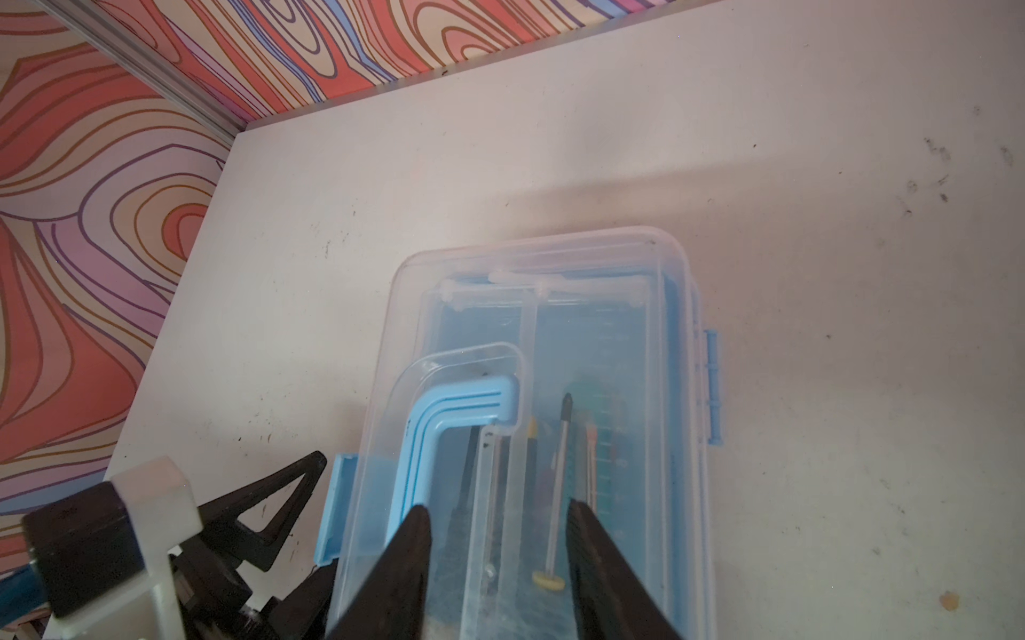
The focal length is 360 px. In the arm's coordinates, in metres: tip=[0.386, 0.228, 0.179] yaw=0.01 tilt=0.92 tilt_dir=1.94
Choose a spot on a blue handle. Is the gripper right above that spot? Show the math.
Blue handle: pixel (443, 422)
Where the gripper would land: (593, 488)
Error right in the image: about -0.041 m
Error up in the image: about 0.030 m
Image right, in the arm's axes = (cos(yaw), sin(yaw)) = (cos(0.01), sin(0.01)) = (1.000, 0.010)
Image up, in the arm's axes = (-sin(yaw), cos(yaw)) = (-0.010, 1.000)
Move = error right * image right + error up * image up = -0.041 * (1.000, 0.010) + 0.030 * (-0.010, 1.000) = (-0.041, 0.030) m
Target = tip + move = (0.386, 0.228) + (-0.041, 0.030) = (0.345, 0.258) m
Length of the move = sqrt((-0.041)^2 + 0.030^2) = 0.051 m
Lined up (within 0.02 m)? 0.051 >= 0.02, so no
